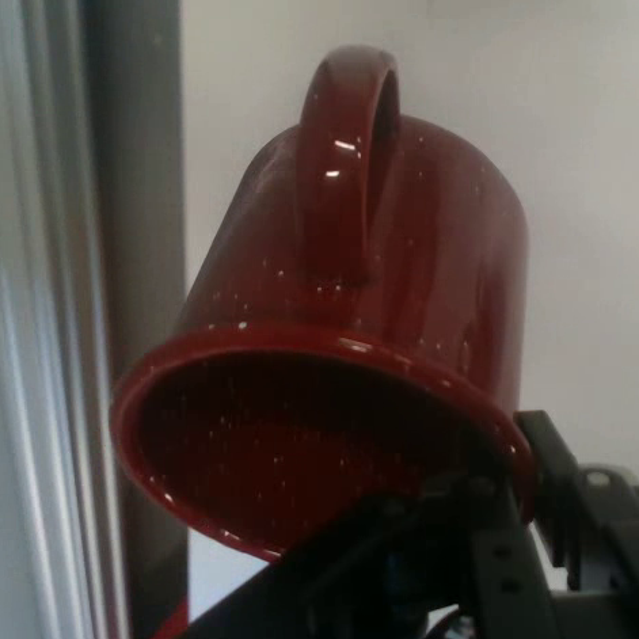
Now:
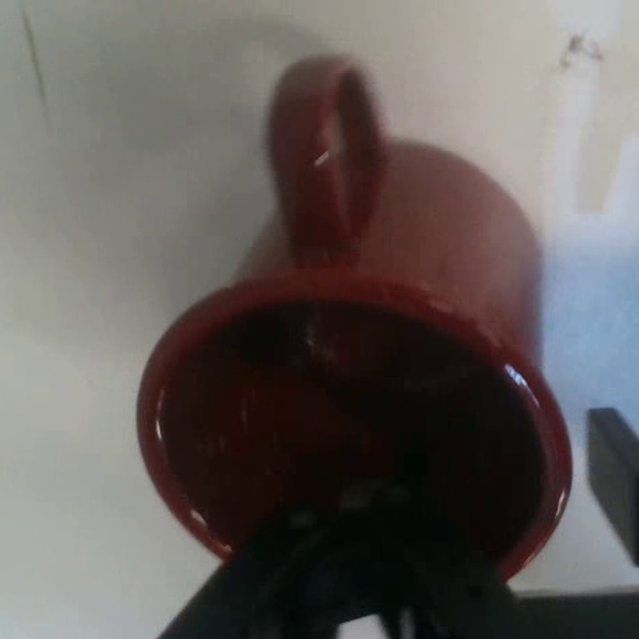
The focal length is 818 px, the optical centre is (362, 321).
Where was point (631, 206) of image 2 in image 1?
out of view
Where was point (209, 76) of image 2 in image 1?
out of view
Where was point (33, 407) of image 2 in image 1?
hidden
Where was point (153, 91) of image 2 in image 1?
out of view
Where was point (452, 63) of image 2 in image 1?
out of view
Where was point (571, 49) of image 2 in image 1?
out of view
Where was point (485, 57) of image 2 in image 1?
out of view
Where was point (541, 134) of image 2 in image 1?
out of view
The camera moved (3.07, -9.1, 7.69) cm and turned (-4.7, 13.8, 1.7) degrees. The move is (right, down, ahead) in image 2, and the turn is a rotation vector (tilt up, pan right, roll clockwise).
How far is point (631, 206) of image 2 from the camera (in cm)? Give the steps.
In image 1: out of view, so can't triangulate
Depth ≈ 22.4 cm
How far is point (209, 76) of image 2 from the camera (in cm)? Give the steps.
In image 1: out of view, so can't triangulate
Depth ≈ 22.5 cm
